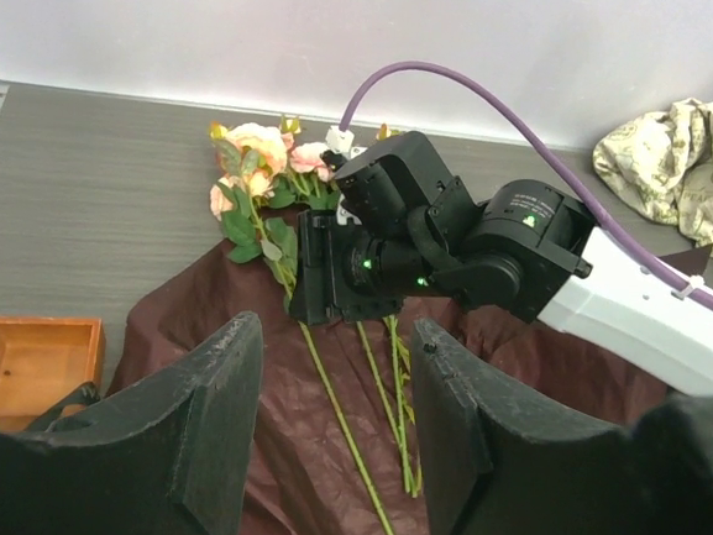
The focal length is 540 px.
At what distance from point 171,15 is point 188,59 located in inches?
2.55

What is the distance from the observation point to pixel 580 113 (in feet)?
2.928

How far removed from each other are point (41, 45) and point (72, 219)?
255 millimetres

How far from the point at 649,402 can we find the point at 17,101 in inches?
30.85

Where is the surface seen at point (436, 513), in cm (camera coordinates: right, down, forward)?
(1.6, 4.8, 10.5)

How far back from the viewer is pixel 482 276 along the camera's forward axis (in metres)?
0.327

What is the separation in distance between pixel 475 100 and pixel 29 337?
68.6 cm

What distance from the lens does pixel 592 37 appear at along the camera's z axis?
773 millimetres

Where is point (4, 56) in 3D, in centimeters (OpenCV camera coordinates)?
(-45.6, -27.3, 66.9)

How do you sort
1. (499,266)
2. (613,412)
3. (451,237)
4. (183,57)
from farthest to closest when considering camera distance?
(183,57)
(613,412)
(451,237)
(499,266)

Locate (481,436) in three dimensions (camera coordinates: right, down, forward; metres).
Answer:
(0.017, 0.023, 0.072)

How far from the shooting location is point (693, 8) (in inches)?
29.79

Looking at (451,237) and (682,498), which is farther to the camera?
(451,237)

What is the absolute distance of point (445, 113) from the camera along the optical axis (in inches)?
33.40

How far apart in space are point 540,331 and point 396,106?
0.441 meters

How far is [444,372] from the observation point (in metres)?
0.099

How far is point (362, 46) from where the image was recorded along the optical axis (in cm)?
73.2

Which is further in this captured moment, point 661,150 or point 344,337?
point 661,150

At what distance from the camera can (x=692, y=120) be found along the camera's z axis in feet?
2.821

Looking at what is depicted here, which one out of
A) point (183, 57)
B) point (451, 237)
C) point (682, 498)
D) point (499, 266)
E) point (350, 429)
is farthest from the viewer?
point (183, 57)

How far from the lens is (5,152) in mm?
618

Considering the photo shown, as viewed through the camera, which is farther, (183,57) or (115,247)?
(183,57)

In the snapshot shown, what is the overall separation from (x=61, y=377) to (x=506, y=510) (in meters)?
0.525
